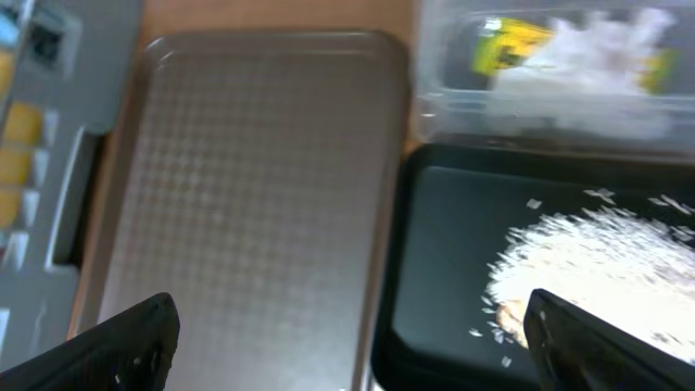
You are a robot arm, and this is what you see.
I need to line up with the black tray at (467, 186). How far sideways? 10.1 cm to the right or so.
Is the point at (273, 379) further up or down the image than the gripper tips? The point at (273, 379) is further down in the image.
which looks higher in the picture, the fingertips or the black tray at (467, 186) The black tray at (467, 186) is higher in the picture.
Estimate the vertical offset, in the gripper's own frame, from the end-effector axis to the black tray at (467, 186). It's 4.4 cm down.
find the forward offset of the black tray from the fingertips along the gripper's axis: Around 19.7 cm to go.
